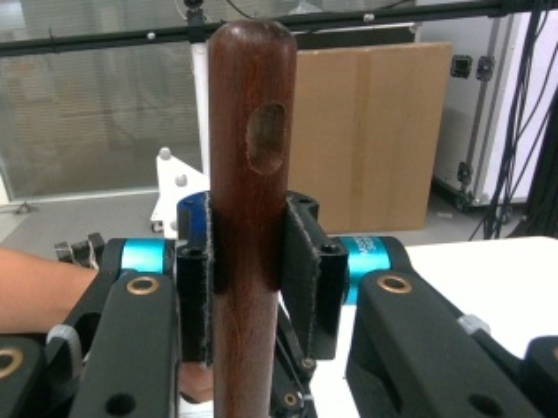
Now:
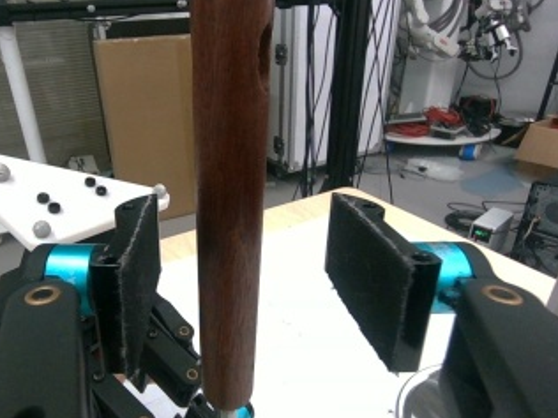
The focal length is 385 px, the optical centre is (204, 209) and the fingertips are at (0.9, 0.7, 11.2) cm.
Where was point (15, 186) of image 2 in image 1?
[186, 189]
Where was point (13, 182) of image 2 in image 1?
[186, 186]
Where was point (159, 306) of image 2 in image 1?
[288, 334]
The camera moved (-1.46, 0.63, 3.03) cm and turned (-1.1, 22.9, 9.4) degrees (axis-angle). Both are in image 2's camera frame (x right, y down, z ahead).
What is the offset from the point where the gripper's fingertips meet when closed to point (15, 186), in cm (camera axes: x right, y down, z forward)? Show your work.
Match in image 1: (186, 189)
Lens distortion: small, but there's too little parallax to triangulate reliably
Depth: about 14.3 cm
Right of the camera = (x - centre x) * depth / focal length = (15 - 204) * 14.3 / 385 = -7.0 cm
Down from the camera = (y - centre y) * depth / focal length = (186 - 209) * 14.3 / 385 = -0.9 cm
From the fingertips = (right, down, depth) - fingertips = (-7.0, -0.9, 14.3) - (0.9, 0.7, 11.2) = (-7.9, -1.6, 3.1) cm
Would the fingertips close on that exact spot? no
